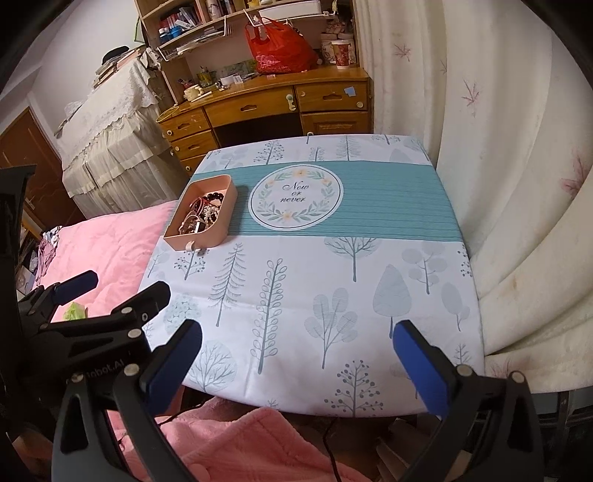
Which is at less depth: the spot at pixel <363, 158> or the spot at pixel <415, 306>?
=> It's the spot at pixel <415, 306>.
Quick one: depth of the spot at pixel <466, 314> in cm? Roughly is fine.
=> Looks like 28 cm.
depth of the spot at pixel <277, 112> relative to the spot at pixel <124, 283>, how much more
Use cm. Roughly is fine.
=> It's 35 cm deeper.
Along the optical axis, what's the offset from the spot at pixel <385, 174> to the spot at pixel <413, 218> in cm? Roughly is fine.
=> -7 cm.
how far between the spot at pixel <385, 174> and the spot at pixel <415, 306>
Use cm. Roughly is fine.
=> Estimated: 31 cm.
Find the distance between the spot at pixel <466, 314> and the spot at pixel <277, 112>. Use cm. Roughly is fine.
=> Close to 112 cm.
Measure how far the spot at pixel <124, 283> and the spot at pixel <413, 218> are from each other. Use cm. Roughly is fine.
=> Straight line: 86 cm.
